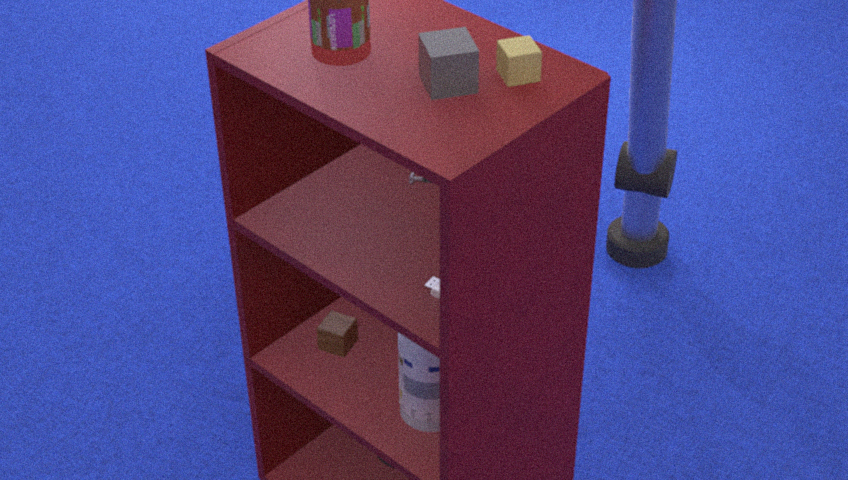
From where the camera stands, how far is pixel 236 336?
66.49 inches

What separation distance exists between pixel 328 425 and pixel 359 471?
77mm

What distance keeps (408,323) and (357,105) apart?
19.6cm

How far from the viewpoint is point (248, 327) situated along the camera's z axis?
4.449ft

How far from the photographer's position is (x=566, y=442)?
1.380m

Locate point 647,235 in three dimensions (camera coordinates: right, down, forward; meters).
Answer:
(0.296, -0.006, 1.772)

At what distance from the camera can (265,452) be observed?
1.475 metres

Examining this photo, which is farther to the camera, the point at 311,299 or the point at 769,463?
the point at 769,463

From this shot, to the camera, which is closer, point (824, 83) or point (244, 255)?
point (244, 255)

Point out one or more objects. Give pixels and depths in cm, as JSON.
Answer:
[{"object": "cube", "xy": [448, 63], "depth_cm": 107.8}]

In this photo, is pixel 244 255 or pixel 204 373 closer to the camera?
pixel 244 255

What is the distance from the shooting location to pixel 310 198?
50.93 inches

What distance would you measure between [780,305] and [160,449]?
0.801m

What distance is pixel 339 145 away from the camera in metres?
1.340

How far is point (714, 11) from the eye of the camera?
2.332m

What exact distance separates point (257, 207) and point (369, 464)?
1.226 feet

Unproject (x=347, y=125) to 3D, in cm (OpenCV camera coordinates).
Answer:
(-6.1, -9.1, 106.8)

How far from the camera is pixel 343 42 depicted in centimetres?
112.5
